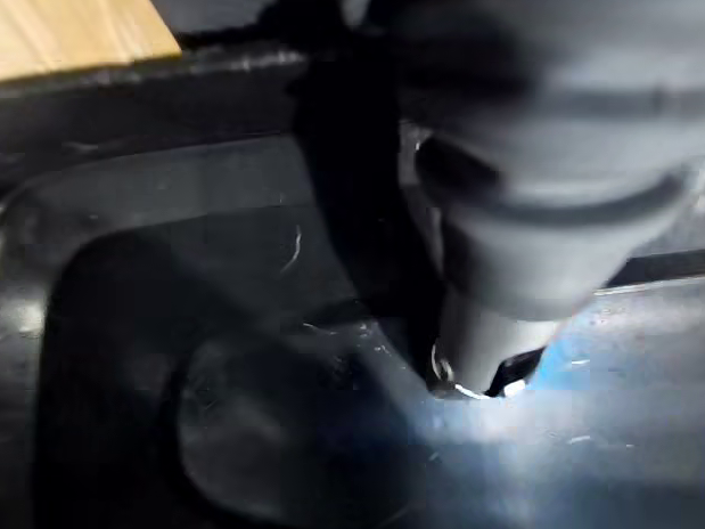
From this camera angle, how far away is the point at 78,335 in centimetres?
15.8

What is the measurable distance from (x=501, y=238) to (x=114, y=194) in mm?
166

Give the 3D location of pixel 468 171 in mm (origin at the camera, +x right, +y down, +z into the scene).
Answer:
(20, -16, 60)

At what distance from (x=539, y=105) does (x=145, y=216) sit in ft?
0.53

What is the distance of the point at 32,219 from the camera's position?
0.15m

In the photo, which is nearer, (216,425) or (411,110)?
(411,110)

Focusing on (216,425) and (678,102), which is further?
(216,425)

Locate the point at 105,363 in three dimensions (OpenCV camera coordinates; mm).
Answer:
(-110, 44, 156)

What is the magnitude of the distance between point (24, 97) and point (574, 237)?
161mm

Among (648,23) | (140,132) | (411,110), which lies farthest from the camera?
(140,132)

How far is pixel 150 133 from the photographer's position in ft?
0.44

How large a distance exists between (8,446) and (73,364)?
0.04m

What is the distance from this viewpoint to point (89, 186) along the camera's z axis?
0.16 m

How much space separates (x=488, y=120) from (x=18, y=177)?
0.565ft

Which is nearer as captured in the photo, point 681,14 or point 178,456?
point 681,14

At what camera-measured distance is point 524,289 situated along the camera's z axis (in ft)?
0.22

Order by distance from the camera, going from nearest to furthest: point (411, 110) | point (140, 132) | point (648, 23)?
point (648, 23) → point (411, 110) → point (140, 132)

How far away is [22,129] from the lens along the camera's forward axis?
0.12 meters

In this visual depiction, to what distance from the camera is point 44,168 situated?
0.15 meters

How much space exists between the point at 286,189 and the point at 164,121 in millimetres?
49

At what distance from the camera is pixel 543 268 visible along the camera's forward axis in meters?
0.06

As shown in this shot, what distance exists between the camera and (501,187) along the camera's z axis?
5.7 cm

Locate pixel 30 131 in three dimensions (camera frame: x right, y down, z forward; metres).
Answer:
(-0.115, -0.047, 0.126)
